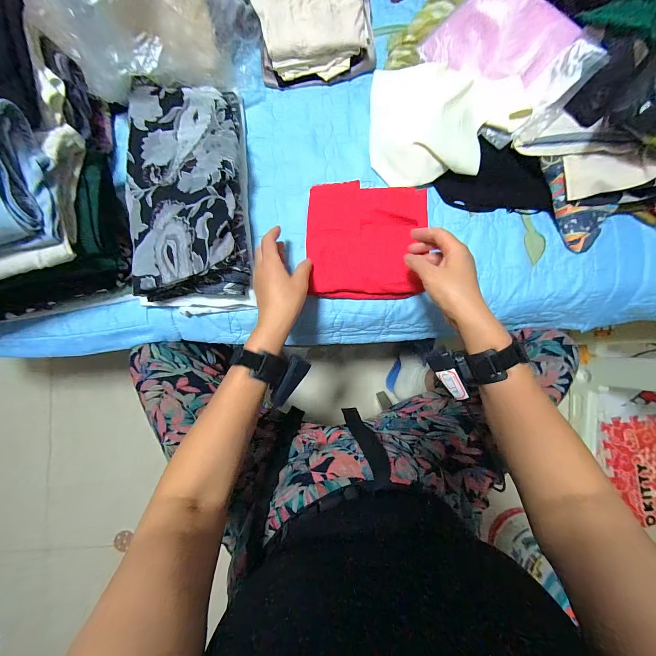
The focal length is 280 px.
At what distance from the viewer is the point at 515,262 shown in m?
0.472

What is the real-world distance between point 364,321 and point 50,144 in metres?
0.490

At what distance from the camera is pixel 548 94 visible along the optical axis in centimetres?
40.9

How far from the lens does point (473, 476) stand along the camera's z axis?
0.431 meters

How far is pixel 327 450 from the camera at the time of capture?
396mm

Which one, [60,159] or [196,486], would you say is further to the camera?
[60,159]

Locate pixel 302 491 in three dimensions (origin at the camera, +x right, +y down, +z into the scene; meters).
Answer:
(-0.032, 0.202, 0.347)

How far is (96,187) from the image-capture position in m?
0.401

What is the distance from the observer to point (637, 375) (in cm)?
79.5

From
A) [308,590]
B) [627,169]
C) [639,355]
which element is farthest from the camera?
[639,355]

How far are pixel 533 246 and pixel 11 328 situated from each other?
875 mm

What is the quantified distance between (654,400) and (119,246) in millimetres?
1583

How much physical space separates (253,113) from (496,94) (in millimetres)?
395

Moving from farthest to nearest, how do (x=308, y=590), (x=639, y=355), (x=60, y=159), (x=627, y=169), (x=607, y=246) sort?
(x=639, y=355)
(x=607, y=246)
(x=627, y=169)
(x=60, y=159)
(x=308, y=590)

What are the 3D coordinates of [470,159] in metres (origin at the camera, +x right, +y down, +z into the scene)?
(0.227, -0.268, 0.448)

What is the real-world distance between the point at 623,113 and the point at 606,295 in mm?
265

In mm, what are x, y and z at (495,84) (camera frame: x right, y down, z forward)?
(255, -371, 427)

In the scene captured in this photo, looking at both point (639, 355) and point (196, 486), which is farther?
point (639, 355)

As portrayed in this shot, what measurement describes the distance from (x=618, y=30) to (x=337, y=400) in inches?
36.61

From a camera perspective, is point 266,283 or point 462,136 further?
point 462,136

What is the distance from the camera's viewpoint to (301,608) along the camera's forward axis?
10.09 inches

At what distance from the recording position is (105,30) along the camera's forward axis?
354 millimetres

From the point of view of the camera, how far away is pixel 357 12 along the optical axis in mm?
450
